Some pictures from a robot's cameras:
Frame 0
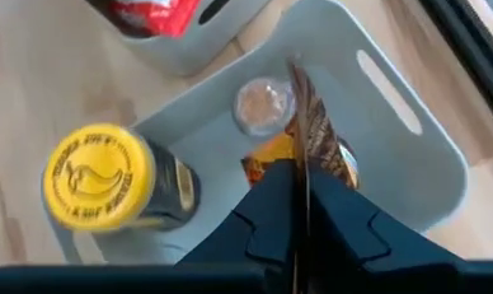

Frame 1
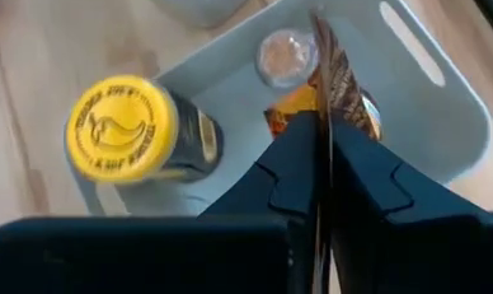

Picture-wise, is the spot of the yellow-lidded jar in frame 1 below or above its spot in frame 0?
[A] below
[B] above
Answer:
[B] above
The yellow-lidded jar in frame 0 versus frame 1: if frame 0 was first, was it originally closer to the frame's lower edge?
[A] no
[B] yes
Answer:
[B] yes
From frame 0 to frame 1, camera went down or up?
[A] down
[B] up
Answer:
[A] down
